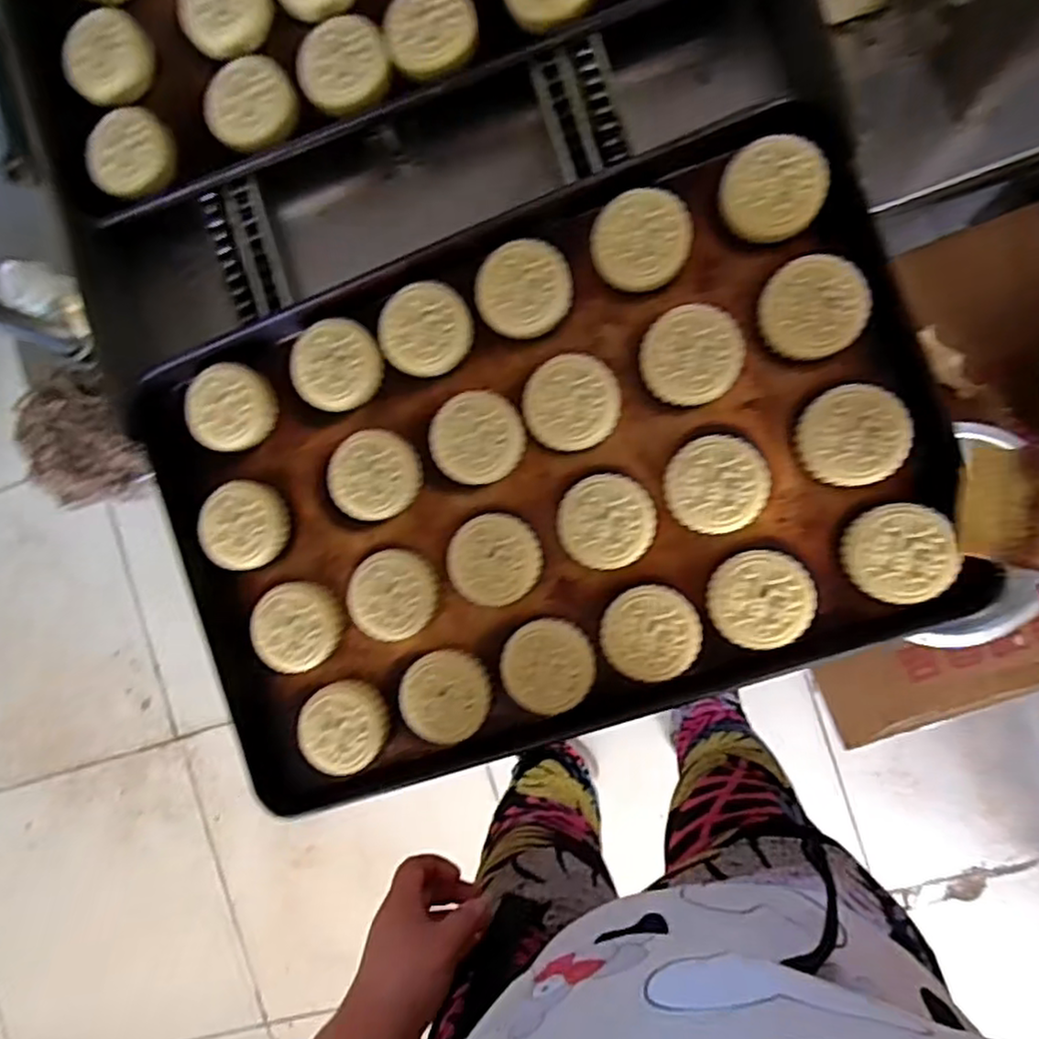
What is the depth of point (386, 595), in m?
0.53
